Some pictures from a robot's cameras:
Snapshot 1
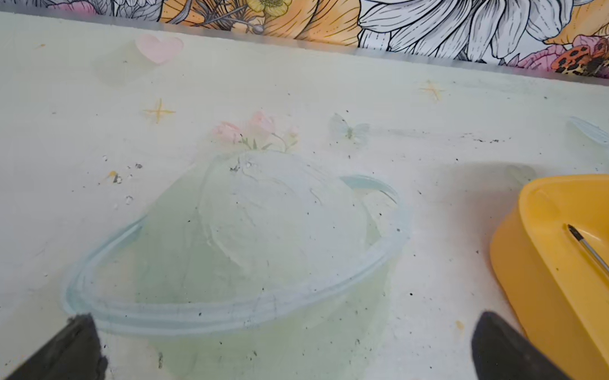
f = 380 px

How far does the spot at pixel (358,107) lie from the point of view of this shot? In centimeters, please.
44 cm
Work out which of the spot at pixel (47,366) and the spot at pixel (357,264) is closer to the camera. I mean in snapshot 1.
the spot at pixel (47,366)
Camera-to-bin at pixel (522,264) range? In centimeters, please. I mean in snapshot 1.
32 cm
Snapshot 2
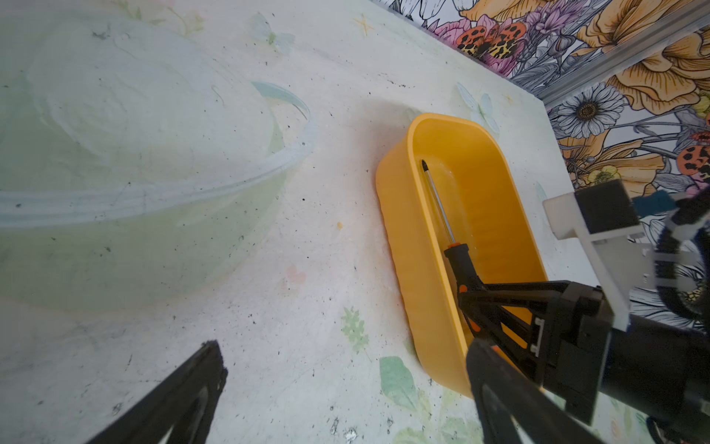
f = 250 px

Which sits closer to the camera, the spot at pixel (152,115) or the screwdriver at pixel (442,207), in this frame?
the spot at pixel (152,115)
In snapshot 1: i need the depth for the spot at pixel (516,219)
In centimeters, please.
32 cm
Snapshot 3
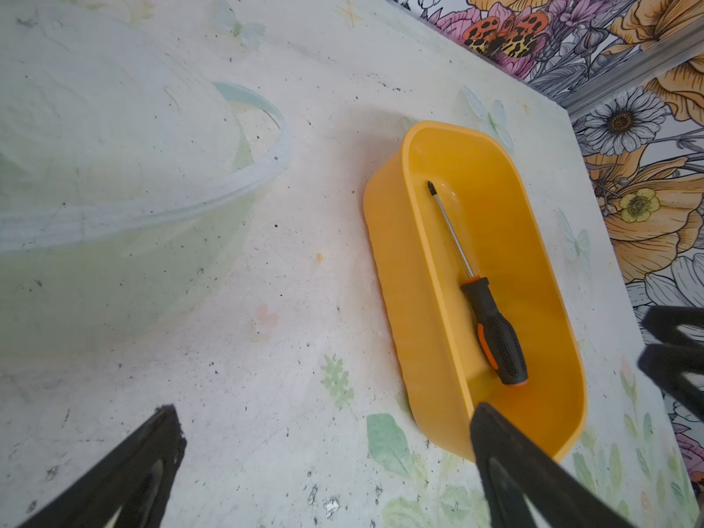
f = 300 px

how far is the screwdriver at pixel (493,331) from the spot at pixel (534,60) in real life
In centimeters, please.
53 cm
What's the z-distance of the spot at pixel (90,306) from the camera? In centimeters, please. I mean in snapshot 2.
14 cm
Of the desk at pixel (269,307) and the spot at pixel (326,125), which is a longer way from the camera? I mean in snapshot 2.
the spot at pixel (326,125)
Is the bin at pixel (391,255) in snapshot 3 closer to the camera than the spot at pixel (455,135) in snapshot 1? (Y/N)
Y
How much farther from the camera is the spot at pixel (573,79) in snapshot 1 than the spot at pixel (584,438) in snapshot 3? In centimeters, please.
23 cm
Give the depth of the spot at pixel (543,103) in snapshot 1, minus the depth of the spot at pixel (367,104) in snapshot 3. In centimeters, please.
22 cm
